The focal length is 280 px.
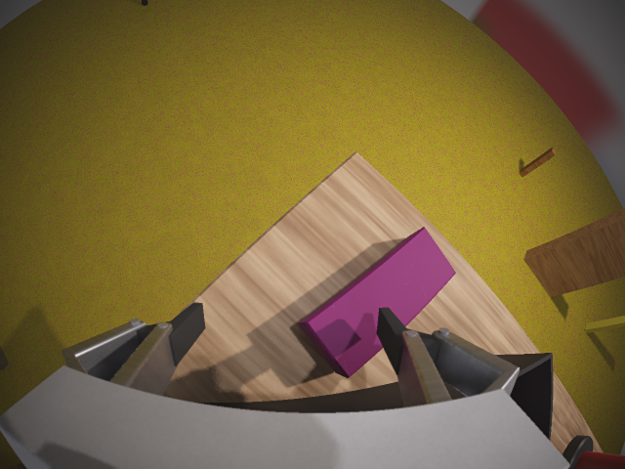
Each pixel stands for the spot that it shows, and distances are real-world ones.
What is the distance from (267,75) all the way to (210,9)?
0.961m

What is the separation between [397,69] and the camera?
1.663 m

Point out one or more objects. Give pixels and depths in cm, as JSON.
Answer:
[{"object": "block", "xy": [378, 288], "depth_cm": 15.8}]

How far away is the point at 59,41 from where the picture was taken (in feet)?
3.817

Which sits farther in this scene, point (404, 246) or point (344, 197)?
point (344, 197)

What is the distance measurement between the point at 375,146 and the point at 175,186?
966mm

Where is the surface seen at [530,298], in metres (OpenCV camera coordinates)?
(1.311, 0.384, 1.301)

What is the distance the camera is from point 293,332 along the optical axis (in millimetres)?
163

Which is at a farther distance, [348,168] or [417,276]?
[348,168]

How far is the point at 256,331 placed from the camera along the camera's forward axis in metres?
0.158

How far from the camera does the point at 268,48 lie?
1451 millimetres

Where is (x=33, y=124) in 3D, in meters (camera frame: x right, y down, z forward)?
(-1.600, -0.631, 0.949)

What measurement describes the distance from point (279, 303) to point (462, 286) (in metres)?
0.145

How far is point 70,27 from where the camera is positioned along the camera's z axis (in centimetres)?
122.9

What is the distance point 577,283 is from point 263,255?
188.9cm

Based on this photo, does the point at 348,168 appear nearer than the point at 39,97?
Yes

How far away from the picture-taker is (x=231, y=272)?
167 mm

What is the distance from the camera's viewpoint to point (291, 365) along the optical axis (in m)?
0.156
